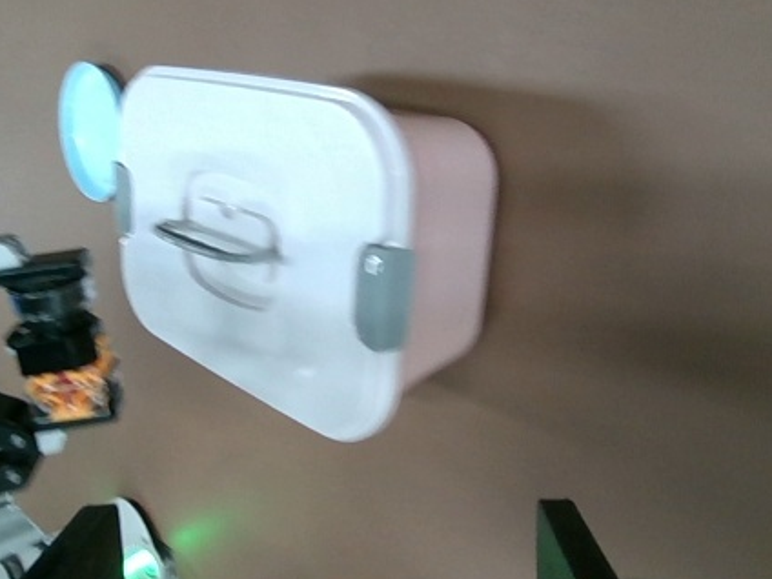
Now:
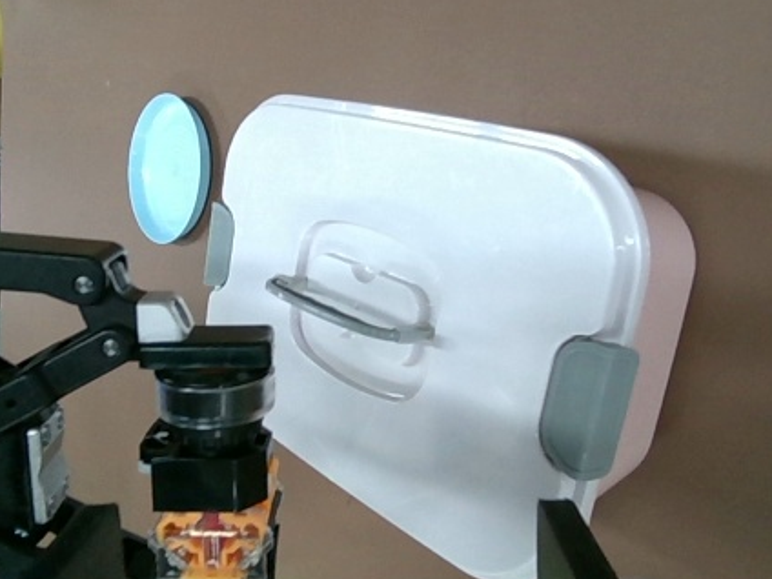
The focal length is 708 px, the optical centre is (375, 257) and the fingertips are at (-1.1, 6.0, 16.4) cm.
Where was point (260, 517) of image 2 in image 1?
[93, 372]
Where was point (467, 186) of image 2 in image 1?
[285, 134]
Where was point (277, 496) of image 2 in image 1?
[114, 361]
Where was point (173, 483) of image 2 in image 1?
[32, 358]
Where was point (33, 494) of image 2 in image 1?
out of view
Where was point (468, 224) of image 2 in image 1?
[291, 164]
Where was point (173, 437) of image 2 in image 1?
[32, 331]
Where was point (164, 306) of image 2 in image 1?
[3, 244]
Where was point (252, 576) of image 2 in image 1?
[100, 412]
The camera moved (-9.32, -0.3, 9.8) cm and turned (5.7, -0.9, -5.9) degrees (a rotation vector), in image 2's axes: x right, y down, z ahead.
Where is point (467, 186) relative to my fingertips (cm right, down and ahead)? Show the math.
In image 1: (285, 134)
Lens distortion: small
Corrected for the turn = (285, 134) rotated by (-5.7, 0.9, 5.9) degrees = (307, 198)
Parallax in x = 307 - 467 = -160 px
Pixels from centre = 307 - 375 = -68 px
Depth = (focal length × move right - pixels from centre × move ahead) / parallax = (708 × (-9.32) - (-68) × 9.8) / (-160) = (-6598.56 - (-666.4)) / (-160) = -5932.16 / (-160) = 37.1 cm
Right of the camera = (x - centre x) × depth / focal length = (467 - 375) × 37.1 / 708 = 4.8 cm
Down from the camera = (y - centre y) × depth / focal length = (186 - 257) × 37.1 / 708 = -3.7 cm
Offset = (right, down, depth) - fingertips = (4.8, -3.7, 37.1) - (-1.1, 6.0, 16.4) = (5.9, -9.7, 20.7) cm
Would the fingertips close on that exact spot? no
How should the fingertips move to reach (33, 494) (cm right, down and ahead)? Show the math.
In image 1: out of view, so can't triangulate
Depth ≈ 21.0 cm
Right of the camera ≈ -10.3 cm
Down from the camera ≈ 7.1 cm
Offset = (right, down, depth) - fingertips = (-10.3, 7.1, 21.0) - (-1.1, 6.0, 16.4) = (-9.2, 1.1, 4.6) cm
Would the fingertips close on that exact spot? no
